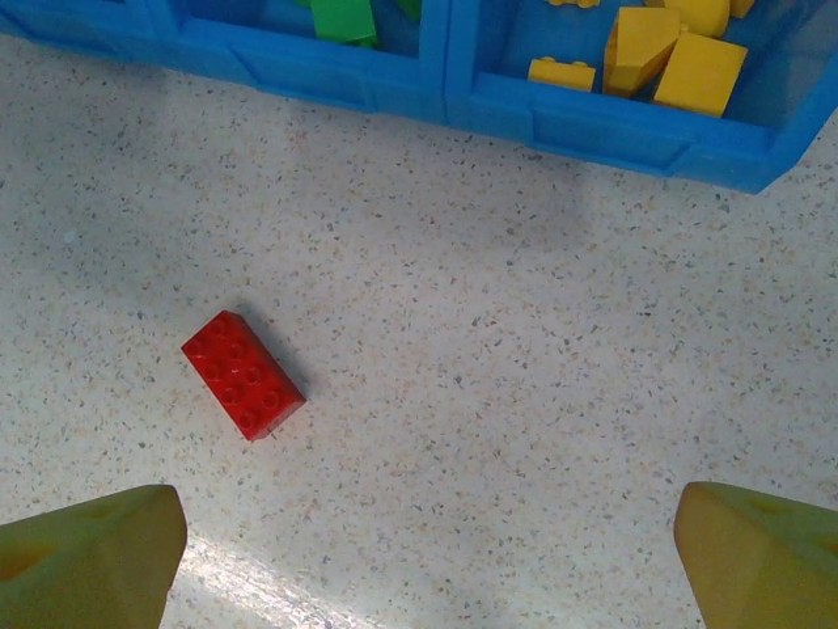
For a straight-on approach to the yellow brick @ (699, 77), shift the end effector 129 mm right and 69 mm up.
The estimated depth of the yellow brick @ (699, 77) from the camera is 240 mm.
